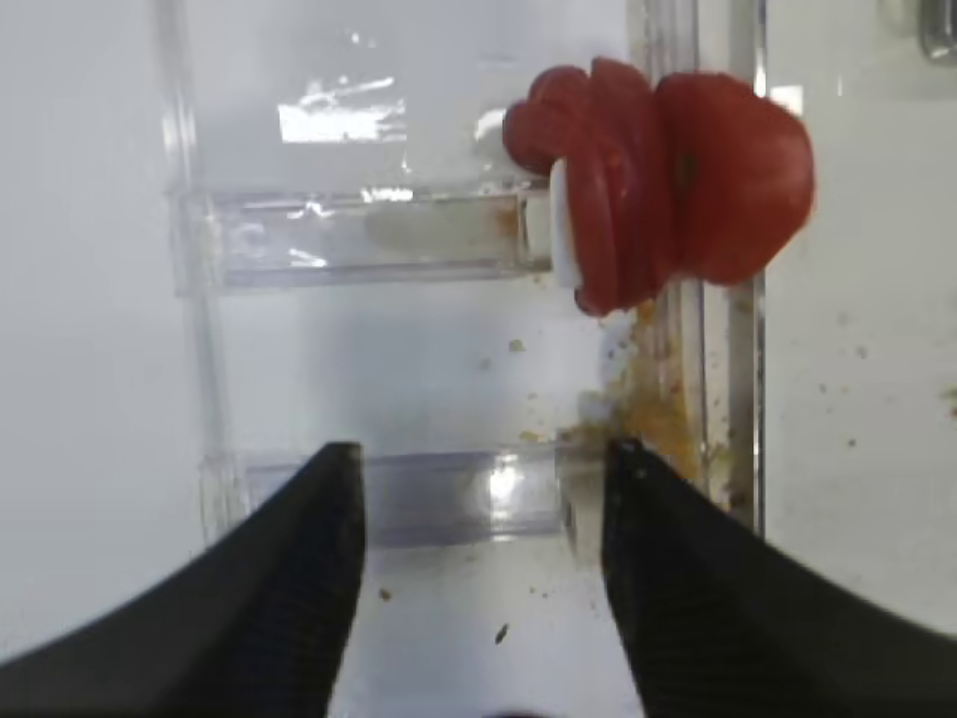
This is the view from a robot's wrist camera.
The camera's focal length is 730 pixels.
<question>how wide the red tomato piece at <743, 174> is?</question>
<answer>3.8 cm</answer>
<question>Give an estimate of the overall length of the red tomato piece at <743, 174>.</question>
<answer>5.4 cm</answer>
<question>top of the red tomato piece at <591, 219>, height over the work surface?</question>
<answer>5.8 cm</answer>
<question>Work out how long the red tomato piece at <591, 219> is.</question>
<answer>5.6 cm</answer>
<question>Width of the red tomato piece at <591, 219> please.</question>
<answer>1.1 cm</answer>
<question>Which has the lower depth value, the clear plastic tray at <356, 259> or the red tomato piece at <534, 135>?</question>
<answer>the red tomato piece</answer>
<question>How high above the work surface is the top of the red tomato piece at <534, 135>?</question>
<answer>5.3 cm</answer>
